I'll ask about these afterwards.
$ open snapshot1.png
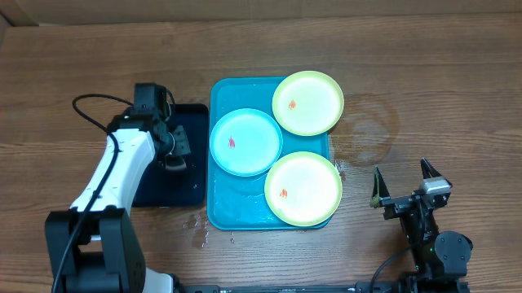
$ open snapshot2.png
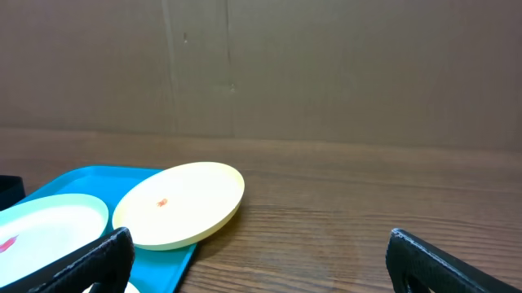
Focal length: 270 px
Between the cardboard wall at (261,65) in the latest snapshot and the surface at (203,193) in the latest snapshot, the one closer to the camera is the surface at (203,193) in the latest snapshot.
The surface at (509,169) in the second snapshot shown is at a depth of 49 cm.
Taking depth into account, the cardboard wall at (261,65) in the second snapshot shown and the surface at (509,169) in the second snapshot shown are 52 cm apart.
